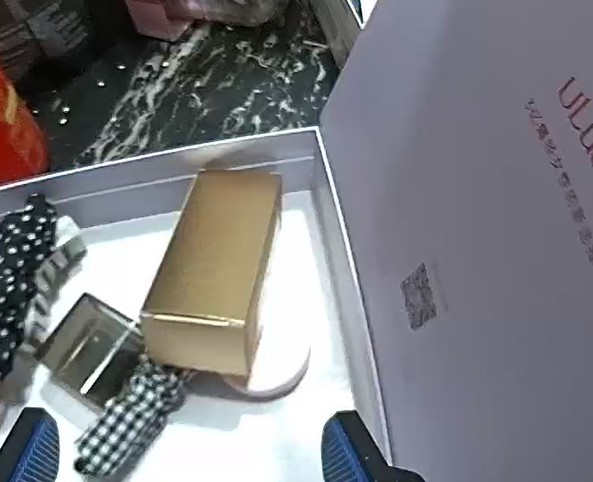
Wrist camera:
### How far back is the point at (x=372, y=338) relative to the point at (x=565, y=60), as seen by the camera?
Something like 10.7 centimeters.

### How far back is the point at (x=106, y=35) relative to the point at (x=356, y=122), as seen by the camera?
Something like 13.4 centimeters.

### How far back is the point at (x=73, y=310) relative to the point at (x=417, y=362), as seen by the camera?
Something like 6.4 centimeters.

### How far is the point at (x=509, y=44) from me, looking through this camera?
It's about 13.3 centimeters away.

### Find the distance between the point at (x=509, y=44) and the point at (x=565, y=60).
About 2.2 centimeters apart.

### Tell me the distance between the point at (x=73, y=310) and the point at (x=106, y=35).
~21.8 centimeters

